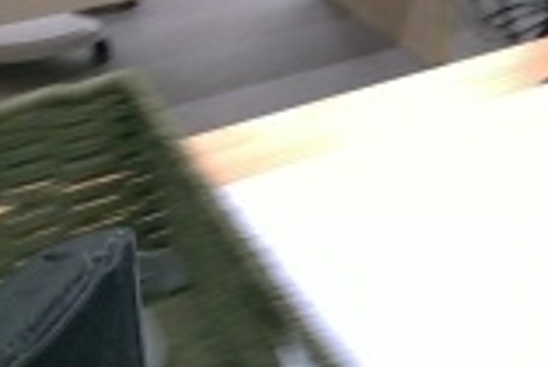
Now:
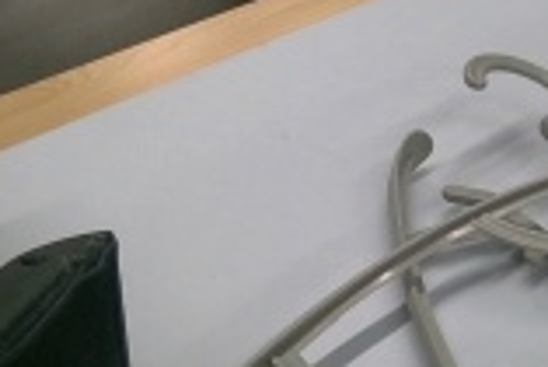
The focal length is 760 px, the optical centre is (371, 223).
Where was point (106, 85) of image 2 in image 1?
[294, 136]
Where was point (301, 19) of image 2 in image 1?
[470, 94]
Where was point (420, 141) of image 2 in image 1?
out of view
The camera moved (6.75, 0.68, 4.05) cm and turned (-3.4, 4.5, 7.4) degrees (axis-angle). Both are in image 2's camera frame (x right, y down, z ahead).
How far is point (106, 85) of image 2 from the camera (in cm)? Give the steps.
Match in image 1: (294, 136)
Lens distortion: small
Corrected for the turn = (294, 136) rotated by (3.4, -4.5, -7.4) degrees = (219, 104)
Shift in x = 219 − 106 = 113 px
Pixels from centre = 219 − 371 = -152 px
Depth = (focal length × move right − pixels from centre × move ahead) / shift = (760 × 6.75 − (-152) × 4.05) / 113 = (5130 − (-615.6)) / 113 = 5745.6 / 113 = 50.8 cm
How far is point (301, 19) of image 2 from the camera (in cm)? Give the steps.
Match in image 1: (470, 94)
Lens distortion: small
Corrected for the turn = (470, 94) rotated by (3.4, -4.5, -7.4) degrees = (390, 40)
Shift in x = 390 − 301 = 89 px
Pixels from centre = 390 − 371 = 19 px
Depth = (focal length × move right − pixels from centre × move ahead) / shift = (760 × 6.75 − 19 × 4.05) / 89 = (5130 − 76.95) / 89 = 5053.05 / 89 = 56.8 cm
